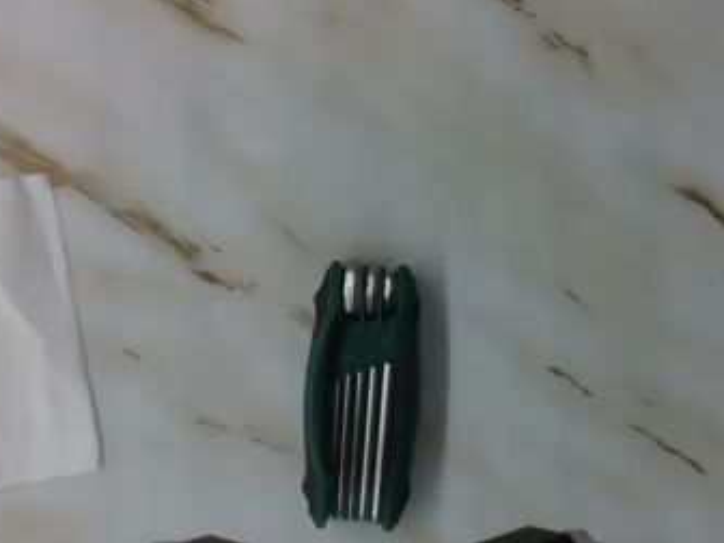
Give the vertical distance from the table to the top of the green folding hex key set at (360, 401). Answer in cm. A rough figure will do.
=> 2 cm.
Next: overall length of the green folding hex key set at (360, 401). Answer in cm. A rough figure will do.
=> 11 cm.
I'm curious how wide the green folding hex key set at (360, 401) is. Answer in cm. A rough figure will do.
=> 5 cm.
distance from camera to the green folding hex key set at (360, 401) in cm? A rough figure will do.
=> 41 cm.
